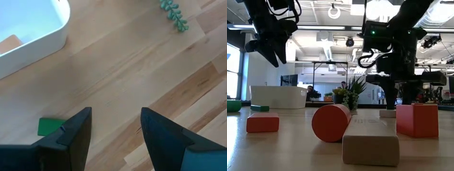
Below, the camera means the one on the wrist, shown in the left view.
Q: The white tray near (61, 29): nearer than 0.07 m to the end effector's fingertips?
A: no
